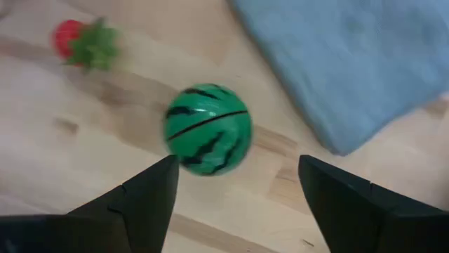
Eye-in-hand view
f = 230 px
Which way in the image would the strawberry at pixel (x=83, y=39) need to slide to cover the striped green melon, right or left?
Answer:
Right
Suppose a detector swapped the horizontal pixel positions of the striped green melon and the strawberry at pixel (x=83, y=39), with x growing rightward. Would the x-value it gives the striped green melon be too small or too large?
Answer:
Too small
